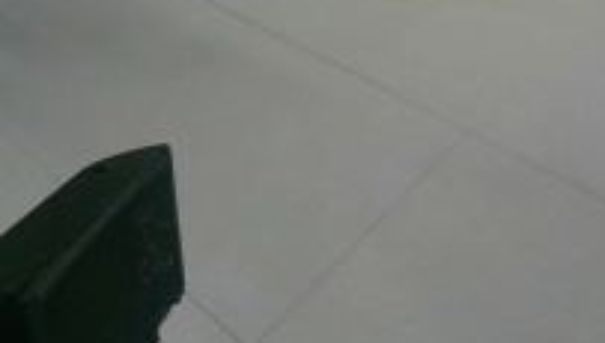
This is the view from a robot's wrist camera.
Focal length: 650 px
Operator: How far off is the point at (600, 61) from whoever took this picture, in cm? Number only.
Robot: 20.9
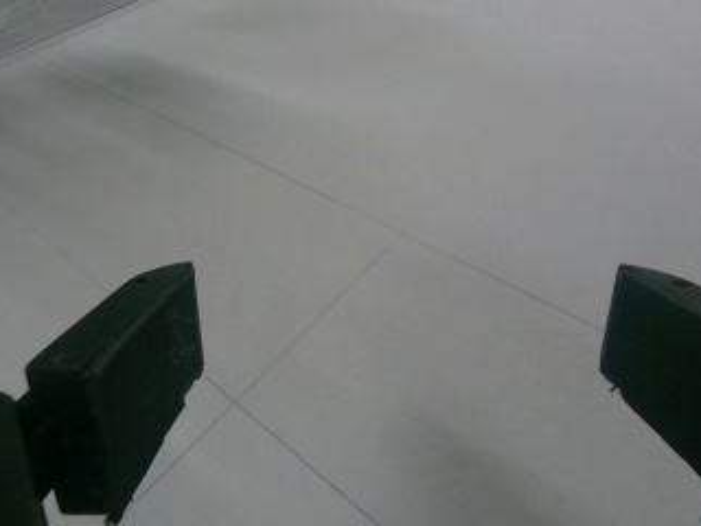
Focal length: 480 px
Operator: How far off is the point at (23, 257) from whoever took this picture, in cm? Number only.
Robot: 20.8
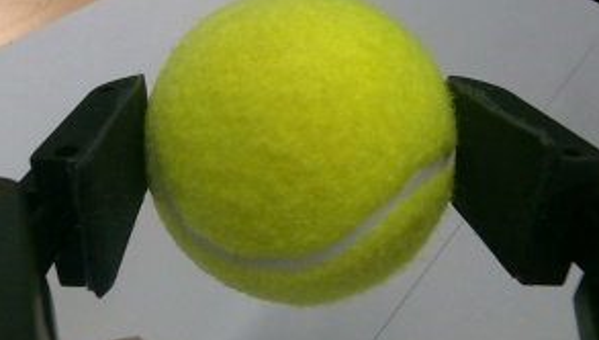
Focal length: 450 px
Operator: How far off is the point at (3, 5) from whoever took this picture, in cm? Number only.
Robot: 34.5
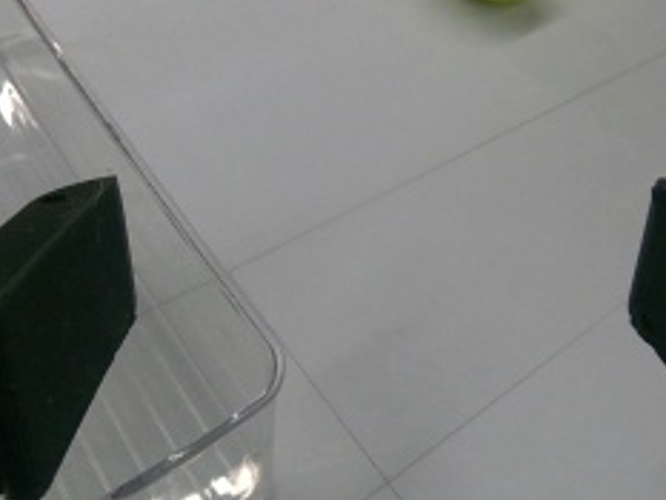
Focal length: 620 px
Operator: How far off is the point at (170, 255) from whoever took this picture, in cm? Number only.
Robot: 22.6
